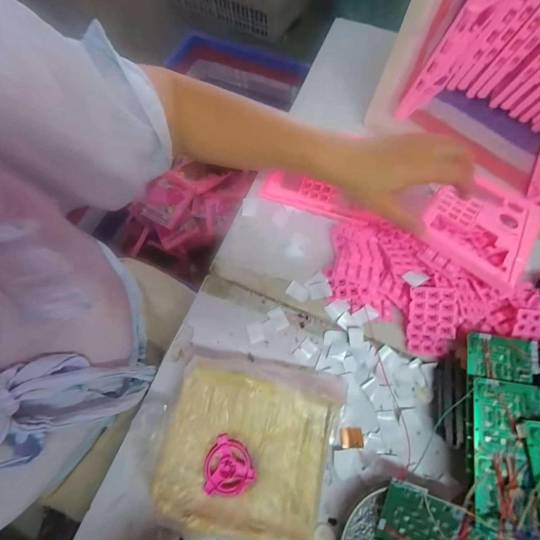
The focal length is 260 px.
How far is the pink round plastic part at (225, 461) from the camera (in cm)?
28.7
